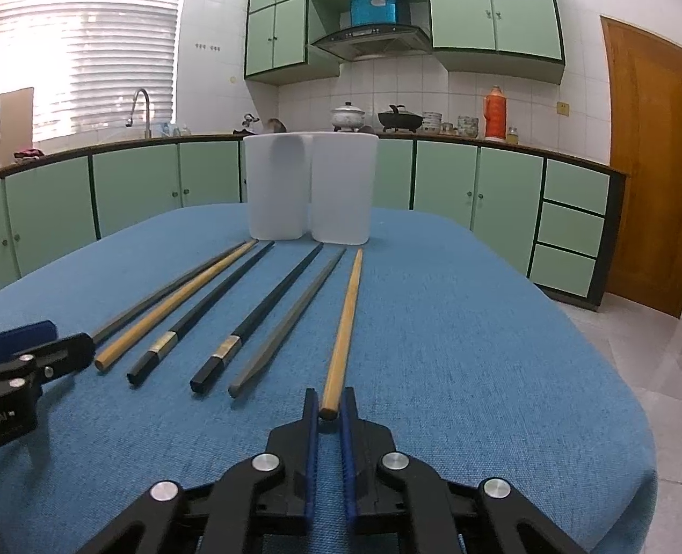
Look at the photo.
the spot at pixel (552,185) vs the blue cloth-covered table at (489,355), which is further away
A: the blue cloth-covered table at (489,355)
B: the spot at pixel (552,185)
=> B
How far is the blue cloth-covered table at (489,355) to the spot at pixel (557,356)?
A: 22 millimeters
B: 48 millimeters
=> B
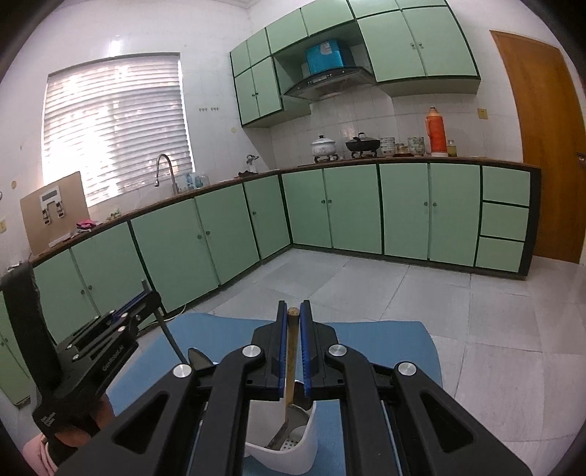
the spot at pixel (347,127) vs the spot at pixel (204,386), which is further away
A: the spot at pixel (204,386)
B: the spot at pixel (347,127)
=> B
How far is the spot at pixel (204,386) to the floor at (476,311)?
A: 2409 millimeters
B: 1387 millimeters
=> B
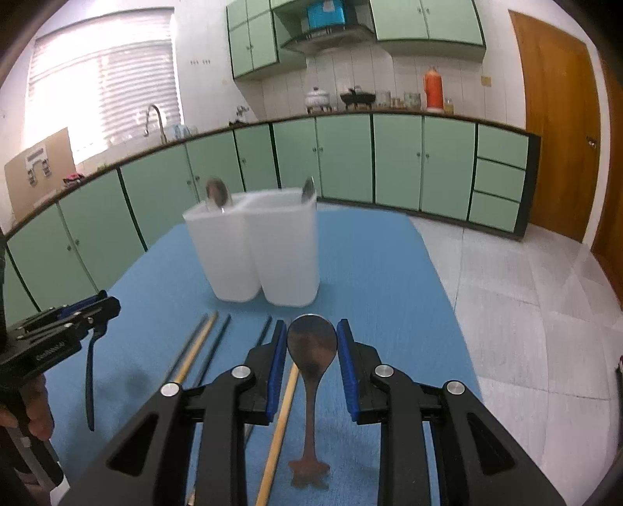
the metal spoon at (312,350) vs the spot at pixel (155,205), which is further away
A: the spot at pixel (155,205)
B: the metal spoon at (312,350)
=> A
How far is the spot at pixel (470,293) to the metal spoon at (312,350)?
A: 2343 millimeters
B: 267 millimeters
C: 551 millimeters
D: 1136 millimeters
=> D
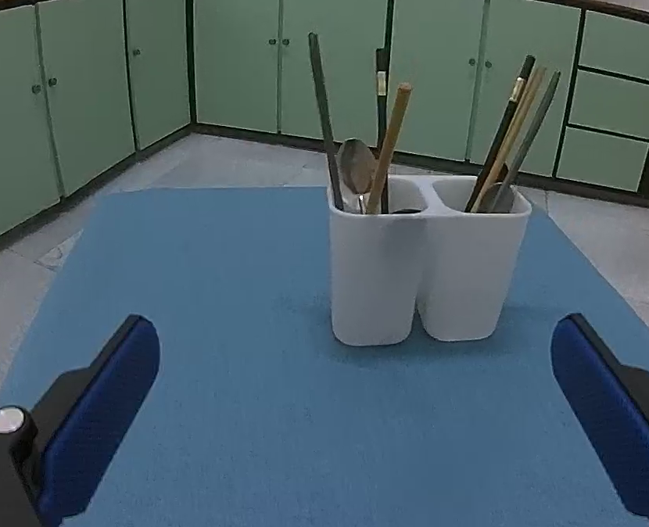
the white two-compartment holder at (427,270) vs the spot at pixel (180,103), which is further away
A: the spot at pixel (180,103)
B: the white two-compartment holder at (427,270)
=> A
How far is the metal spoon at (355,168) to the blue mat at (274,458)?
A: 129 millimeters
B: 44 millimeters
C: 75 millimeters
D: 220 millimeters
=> D
